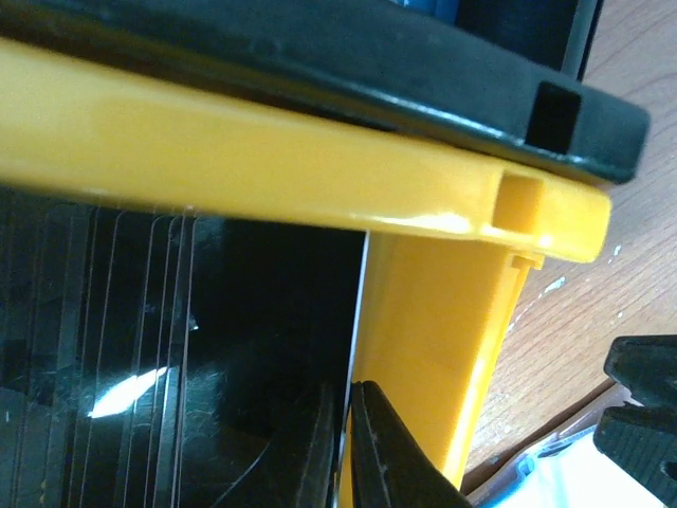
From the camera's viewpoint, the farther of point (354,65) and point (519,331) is point (519,331).
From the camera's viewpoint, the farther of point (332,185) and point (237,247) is point (237,247).
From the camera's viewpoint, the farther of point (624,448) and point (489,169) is point (624,448).
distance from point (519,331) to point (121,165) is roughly 0.164 m
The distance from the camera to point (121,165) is 0.034 m.
